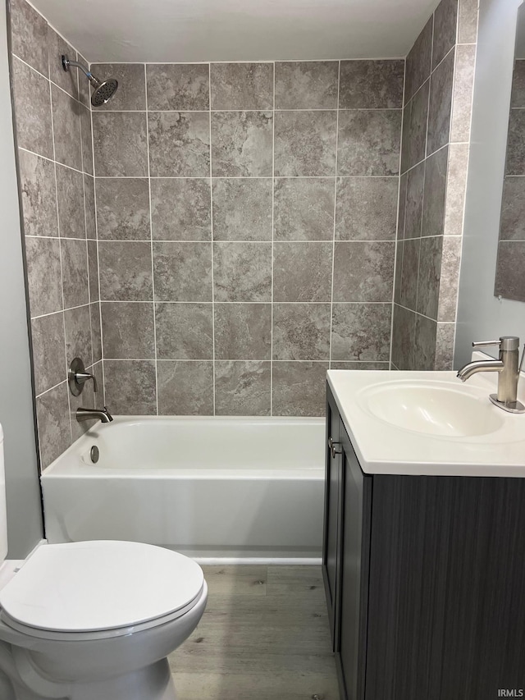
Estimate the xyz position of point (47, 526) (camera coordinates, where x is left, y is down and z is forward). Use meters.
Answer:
(0.95, 0.78, 2.27)

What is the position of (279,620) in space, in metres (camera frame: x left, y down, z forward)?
(-0.06, 1.01, 1.93)

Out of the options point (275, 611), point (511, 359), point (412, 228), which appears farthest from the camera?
point (412, 228)

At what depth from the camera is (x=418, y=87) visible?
239 centimetres

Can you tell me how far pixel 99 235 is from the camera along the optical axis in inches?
112

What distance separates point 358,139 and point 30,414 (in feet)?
6.88

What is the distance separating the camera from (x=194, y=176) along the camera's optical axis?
9.11ft

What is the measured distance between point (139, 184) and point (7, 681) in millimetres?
2281

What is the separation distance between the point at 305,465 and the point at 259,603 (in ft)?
3.13

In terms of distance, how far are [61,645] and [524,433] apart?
116 centimetres

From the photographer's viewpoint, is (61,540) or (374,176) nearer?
(61,540)

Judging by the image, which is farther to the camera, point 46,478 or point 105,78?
point 105,78

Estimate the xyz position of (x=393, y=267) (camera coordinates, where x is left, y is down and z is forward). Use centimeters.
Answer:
(-72, -45, 283)

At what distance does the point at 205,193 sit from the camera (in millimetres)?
2787

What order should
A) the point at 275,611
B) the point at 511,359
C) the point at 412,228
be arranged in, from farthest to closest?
the point at 412,228 → the point at 275,611 → the point at 511,359

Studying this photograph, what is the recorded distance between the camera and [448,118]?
6.50ft

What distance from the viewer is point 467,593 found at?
38.7 inches

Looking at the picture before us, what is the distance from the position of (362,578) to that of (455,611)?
0.19 metres

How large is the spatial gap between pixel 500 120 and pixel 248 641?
1.98 m

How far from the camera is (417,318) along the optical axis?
7.82 ft

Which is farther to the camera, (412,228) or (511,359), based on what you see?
(412,228)

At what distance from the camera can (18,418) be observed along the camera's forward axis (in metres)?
2.04

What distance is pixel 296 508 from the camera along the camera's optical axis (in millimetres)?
2230
